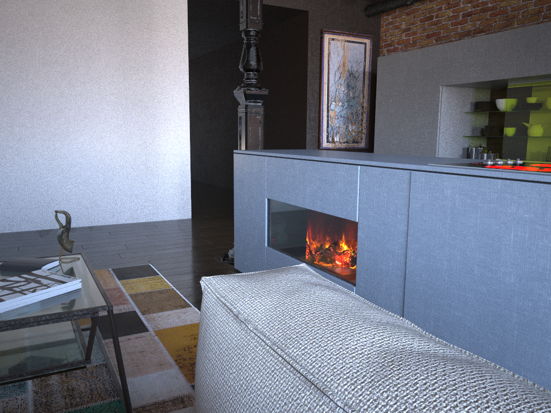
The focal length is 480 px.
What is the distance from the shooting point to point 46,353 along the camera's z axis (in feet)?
5.37

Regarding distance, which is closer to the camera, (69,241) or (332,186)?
(69,241)

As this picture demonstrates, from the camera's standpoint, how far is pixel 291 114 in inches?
246

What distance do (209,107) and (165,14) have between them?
3.91 meters

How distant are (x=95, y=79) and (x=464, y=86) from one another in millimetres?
3610

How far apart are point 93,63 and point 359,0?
3381mm

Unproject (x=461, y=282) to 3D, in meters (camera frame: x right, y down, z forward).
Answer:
(0.63, 0.24, 1.61)

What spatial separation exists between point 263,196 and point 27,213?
2.89 meters

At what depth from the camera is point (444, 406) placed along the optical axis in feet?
1.72

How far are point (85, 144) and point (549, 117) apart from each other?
168 inches

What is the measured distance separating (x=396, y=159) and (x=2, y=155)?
3.87 m

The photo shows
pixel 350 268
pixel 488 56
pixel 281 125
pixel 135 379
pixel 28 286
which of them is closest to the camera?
pixel 28 286

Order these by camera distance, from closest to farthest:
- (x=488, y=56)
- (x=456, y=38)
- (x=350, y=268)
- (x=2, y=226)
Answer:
(x=350, y=268) < (x=488, y=56) < (x=2, y=226) < (x=456, y=38)

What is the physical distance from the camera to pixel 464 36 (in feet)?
16.8

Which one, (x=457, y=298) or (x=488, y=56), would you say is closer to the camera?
(x=457, y=298)

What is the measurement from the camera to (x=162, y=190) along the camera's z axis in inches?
205

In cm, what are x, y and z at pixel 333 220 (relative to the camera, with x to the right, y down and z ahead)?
(28, 5, 228)

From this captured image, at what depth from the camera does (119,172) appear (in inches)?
195

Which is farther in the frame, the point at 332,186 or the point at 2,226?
the point at 2,226

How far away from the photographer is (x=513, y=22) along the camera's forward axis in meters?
4.60

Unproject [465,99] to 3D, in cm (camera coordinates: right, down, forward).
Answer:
(188, -109, 472)

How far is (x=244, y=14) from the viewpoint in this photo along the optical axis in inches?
133

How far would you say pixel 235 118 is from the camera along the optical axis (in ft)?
25.7
